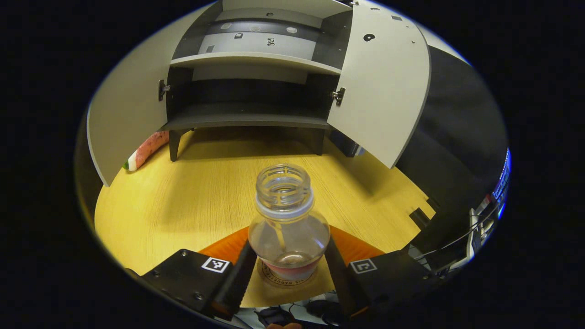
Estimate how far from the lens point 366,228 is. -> Approximately 23.8 cm.
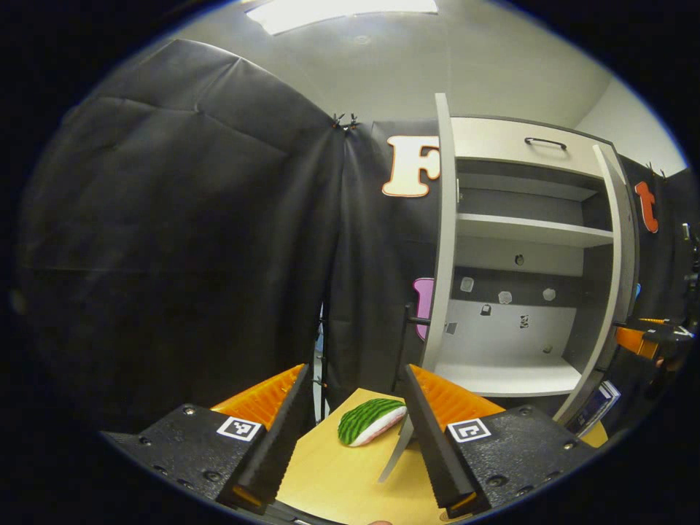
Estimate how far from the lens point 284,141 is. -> Approximately 54.6 cm.
